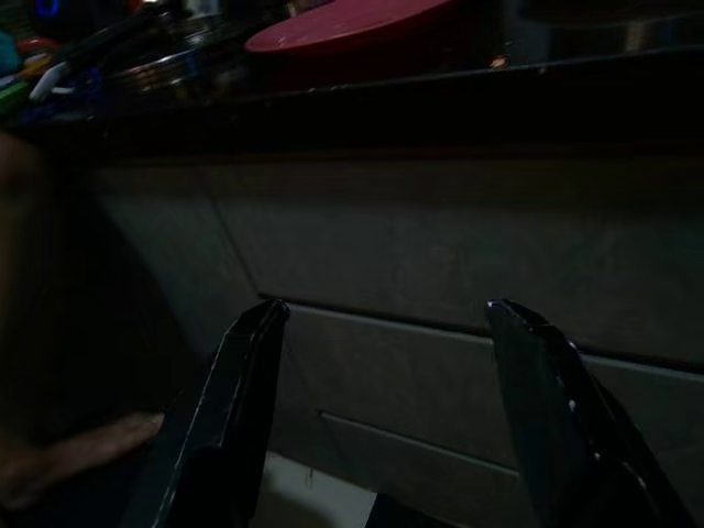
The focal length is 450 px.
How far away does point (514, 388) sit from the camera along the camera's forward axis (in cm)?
9.7

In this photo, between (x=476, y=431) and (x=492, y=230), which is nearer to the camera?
(x=492, y=230)

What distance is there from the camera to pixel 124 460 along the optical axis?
2.017ft

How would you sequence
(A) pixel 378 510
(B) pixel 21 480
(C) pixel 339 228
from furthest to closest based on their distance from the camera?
(A) pixel 378 510 > (B) pixel 21 480 > (C) pixel 339 228

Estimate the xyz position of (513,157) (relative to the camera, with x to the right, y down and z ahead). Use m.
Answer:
(0.099, -0.063, 0.286)

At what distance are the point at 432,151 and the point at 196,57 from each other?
1.145 feet

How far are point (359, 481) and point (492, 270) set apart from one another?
57.9cm

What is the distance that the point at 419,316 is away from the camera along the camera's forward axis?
0.424 m

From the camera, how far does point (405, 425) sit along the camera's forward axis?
0.568m

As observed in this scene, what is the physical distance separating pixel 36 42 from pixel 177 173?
1.980 ft

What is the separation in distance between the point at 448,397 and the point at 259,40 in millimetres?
411

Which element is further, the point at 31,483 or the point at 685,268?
the point at 31,483

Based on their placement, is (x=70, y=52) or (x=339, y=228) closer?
(x=339, y=228)

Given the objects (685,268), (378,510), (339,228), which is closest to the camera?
(685,268)

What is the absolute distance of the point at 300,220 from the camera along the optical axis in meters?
0.416

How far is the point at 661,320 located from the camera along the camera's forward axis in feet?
1.020

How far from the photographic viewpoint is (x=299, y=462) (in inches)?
33.31

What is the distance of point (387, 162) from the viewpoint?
331 mm

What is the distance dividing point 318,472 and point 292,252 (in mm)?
570

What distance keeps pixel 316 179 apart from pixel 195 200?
0.547ft

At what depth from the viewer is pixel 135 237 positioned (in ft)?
1.892

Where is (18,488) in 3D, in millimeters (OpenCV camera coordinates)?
(-447, 306, 582)

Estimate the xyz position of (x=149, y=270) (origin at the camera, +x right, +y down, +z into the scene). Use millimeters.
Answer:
(-289, 18, 617)
